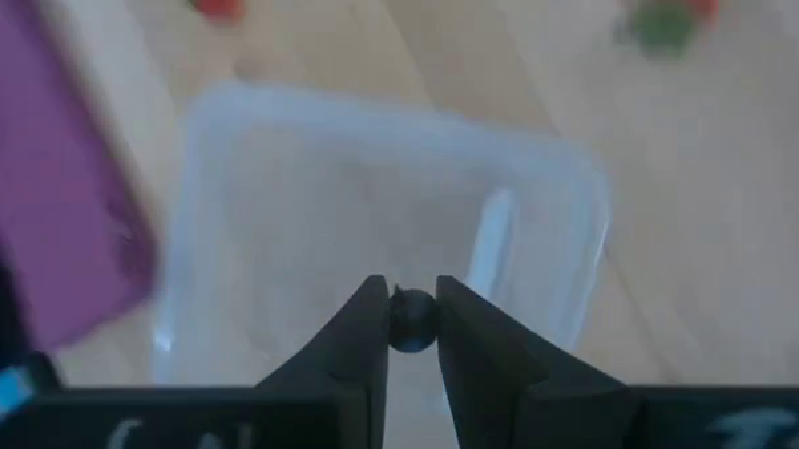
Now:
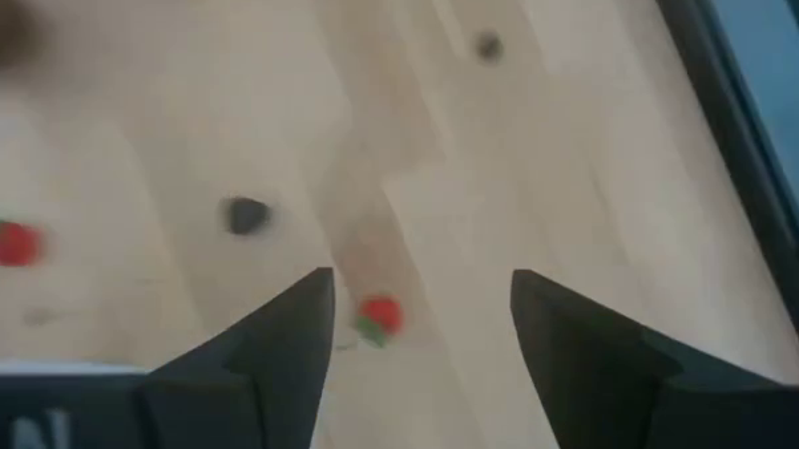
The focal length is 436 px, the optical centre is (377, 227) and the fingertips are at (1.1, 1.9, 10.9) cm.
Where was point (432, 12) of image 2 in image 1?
out of view
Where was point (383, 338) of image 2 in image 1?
[694, 27]
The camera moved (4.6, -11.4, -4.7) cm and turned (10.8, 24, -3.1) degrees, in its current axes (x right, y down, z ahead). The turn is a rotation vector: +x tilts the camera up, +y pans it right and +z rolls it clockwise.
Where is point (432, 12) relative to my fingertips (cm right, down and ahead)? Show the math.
Same point in image 1: out of view, so can't triangulate
Estimated depth ~ 29.5 cm
Right of the camera ~ 3.8 cm
Down from the camera ~ -14.7 cm
From the fingertips = (right, down, depth) - fingertips = (3.8, -14.7, 29.5) - (1.1, 1.9, 10.9) = (2.7, -16.6, 18.6) cm
Between the fingers? no
